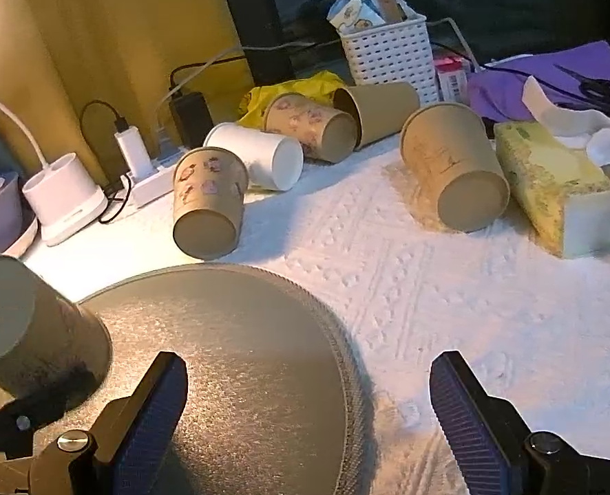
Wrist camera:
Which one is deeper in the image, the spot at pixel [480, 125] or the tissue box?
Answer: The spot at pixel [480, 125].
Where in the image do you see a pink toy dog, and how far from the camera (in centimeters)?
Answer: I can't answer that: there isn't a pink toy dog in the photo.
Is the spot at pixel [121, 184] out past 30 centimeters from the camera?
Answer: Yes.
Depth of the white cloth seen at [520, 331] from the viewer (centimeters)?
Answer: 20.5 centimeters.
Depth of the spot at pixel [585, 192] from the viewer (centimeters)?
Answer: 20.9 centimeters.
